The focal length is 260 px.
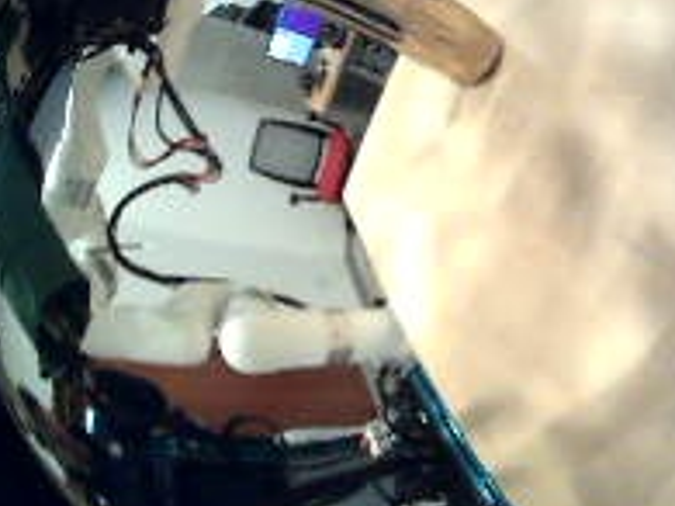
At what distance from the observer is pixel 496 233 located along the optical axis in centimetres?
26.3

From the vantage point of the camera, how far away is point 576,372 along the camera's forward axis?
0.556 ft

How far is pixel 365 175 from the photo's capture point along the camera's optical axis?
63.3 cm

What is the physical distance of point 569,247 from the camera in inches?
7.06

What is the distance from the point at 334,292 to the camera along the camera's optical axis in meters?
2.395

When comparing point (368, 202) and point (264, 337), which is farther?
point (368, 202)

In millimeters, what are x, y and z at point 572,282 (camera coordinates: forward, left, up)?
(177, -207, -40)

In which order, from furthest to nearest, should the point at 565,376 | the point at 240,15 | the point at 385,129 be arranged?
1. the point at 240,15
2. the point at 385,129
3. the point at 565,376

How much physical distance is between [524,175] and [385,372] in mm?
466

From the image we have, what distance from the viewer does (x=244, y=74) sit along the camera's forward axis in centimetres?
214.8

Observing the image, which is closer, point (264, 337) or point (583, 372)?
point (583, 372)

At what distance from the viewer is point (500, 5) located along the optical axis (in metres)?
0.221

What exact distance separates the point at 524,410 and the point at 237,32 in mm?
2984

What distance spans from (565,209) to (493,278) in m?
0.118

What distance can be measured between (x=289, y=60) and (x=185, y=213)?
146.3 centimetres

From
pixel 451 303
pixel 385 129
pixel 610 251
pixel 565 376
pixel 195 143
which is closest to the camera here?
pixel 610 251

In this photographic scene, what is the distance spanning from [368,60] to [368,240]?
2349 millimetres

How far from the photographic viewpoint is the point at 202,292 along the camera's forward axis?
18.89 inches

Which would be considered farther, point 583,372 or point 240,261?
point 240,261

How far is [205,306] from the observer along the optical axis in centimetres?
45.7

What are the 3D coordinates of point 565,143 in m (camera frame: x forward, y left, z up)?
(0.172, -0.219, 0.099)

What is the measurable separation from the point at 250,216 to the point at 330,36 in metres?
1.577

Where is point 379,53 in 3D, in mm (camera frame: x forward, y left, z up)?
(2044, -287, 1906)
